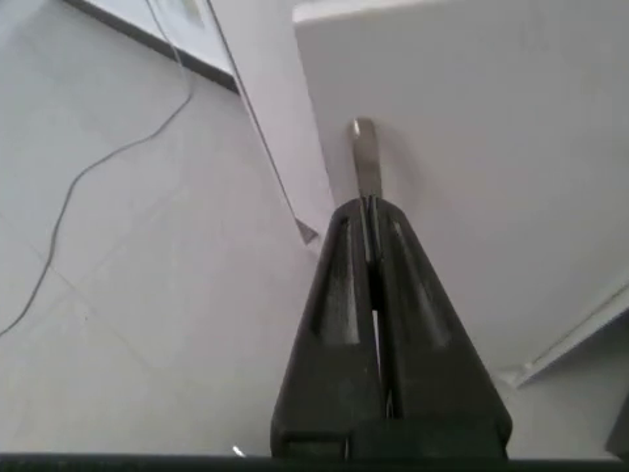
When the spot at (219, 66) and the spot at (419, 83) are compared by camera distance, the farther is the spot at (219, 66).
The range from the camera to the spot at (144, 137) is 141.7 centimeters.
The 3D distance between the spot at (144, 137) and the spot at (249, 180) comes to 42.8 centimeters.
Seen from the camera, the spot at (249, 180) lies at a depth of 125.1 centimeters.
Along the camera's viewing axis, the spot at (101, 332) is 113.1 centimeters out.
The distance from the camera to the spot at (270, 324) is 105.0 centimeters.
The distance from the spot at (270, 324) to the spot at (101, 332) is 44.8 centimeters.
